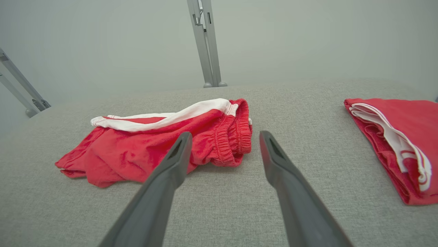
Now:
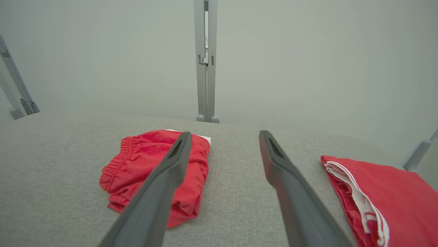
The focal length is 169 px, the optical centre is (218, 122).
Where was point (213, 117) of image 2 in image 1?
[220, 83]
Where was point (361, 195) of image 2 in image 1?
[395, 133]
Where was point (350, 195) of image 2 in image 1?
[382, 135]
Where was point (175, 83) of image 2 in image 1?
[174, 54]
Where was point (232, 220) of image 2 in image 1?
[255, 176]
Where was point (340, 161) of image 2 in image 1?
[367, 101]
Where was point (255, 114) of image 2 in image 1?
[265, 72]
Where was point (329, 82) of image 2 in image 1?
[345, 19]
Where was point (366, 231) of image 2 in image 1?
[402, 170]
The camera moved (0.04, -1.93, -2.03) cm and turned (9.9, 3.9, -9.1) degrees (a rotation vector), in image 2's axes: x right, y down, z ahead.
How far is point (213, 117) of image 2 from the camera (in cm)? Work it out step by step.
In image 1: (220, 83)
Lens distortion: small
With the camera's turn undone = (220, 83) rotated by (-9.9, -3.9, 9.1) degrees = (212, 113)
Parallax in y = 113 − 117 = -4 px, too small to triangulate
Estimated depth ≈ 78.3 cm
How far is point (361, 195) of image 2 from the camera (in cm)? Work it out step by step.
In image 1: (395, 133)
Lens distortion: too large to triangulate
Estimated depth ≈ 24.0 cm
